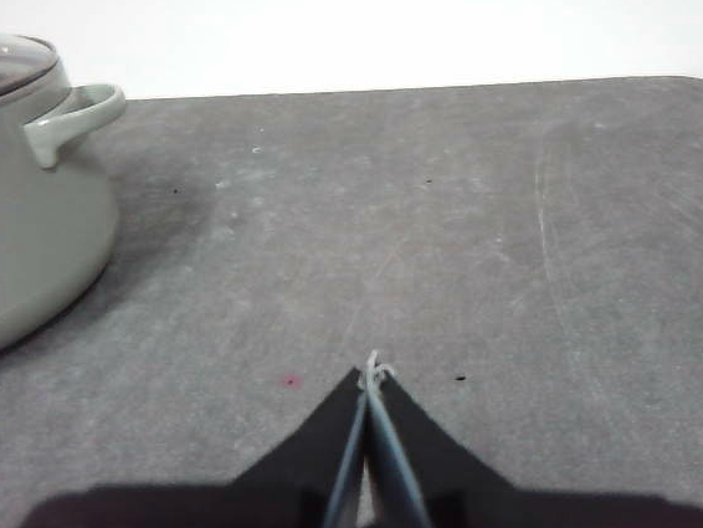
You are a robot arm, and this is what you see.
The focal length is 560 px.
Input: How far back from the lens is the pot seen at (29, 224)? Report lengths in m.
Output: Looks like 0.301 meters.
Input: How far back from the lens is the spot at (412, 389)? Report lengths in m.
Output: Looks like 0.285 meters.
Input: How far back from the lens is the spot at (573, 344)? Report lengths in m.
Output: Looks like 0.303 meters.
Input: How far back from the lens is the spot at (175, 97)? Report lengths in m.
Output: Looks like 0.736 meters.
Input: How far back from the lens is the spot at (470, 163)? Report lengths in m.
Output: Looks like 0.512 meters.
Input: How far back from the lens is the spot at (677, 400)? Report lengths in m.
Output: Looks like 0.266 meters.
